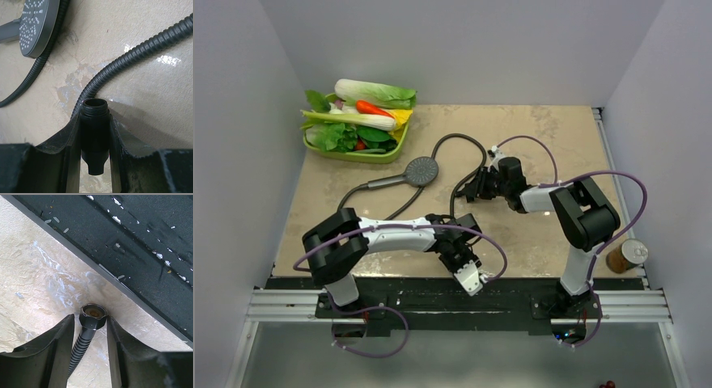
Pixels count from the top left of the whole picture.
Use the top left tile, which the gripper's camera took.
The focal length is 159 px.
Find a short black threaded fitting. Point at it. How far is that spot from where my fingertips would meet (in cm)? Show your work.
Where the fingertips would meet: pixel (95, 118), depth ~ 14.9 cm
Short black threaded fitting: pixel (95, 138), depth ~ 12.4 cm
Ahead = object depth - fingertip depth = 12.4 - 14.9 = -2.5 cm
Right of the fingertips ~ 0.0 cm
Down from the fingertips ~ 1.3 cm
Total distance = sqrt(ahead**2 + right**2 + down**2) = sqrt((-2.5)**2 + 0.0**2 + 1.3**2) = 2.8 cm
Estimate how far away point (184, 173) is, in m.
0.03
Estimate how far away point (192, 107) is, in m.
0.12
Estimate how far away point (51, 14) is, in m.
0.17
